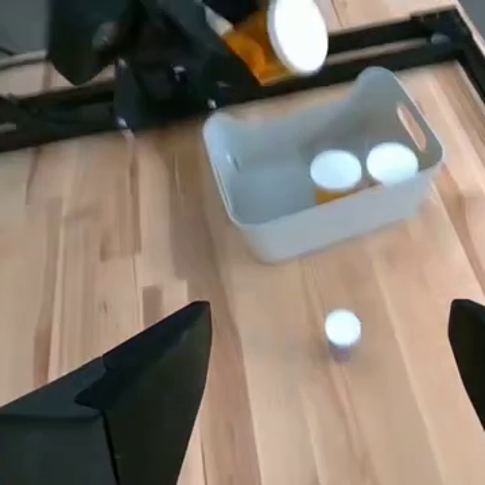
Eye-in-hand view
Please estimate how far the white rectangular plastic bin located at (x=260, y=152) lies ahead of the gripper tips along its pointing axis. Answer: Approximately 362 millimeters.
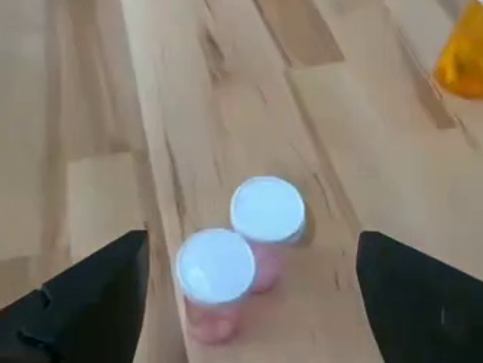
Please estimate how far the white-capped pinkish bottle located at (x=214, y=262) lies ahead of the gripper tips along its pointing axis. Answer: Approximately 47 millimeters.
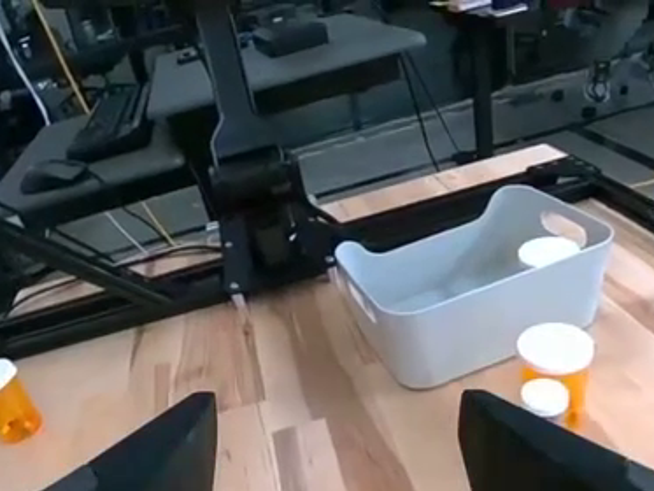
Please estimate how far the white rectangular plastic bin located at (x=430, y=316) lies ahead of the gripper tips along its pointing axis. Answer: Approximately 277 millimeters.
